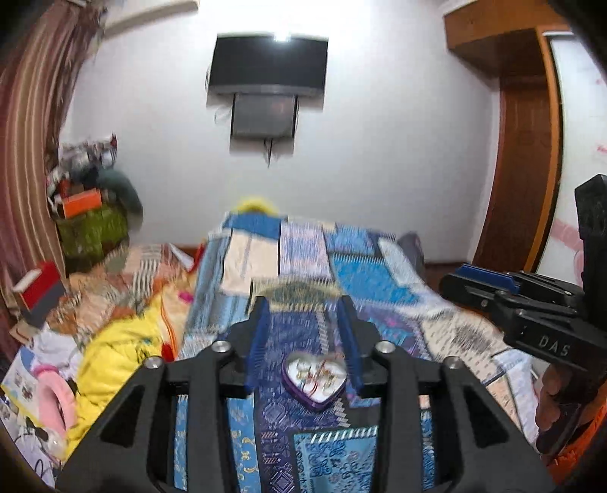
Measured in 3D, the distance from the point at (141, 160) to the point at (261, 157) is 35.4 inches.
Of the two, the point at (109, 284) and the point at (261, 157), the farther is the point at (261, 157).
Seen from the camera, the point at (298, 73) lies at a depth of 46.3 inches.
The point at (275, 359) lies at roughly 13.7 inches from the camera.
